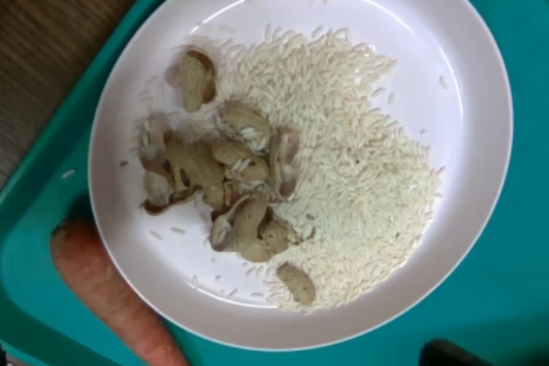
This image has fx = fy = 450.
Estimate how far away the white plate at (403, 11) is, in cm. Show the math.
True size: about 18.2 cm
Opposite edges: (91, 147), (509, 147)
Apparent size = 509 - 91 = 418 px
Depth = focal length * true size / apparent size = 450 * 18.2 / 418 = 19.6 cm
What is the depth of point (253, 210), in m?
0.193
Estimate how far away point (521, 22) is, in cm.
20.1
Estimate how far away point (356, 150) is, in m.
0.203
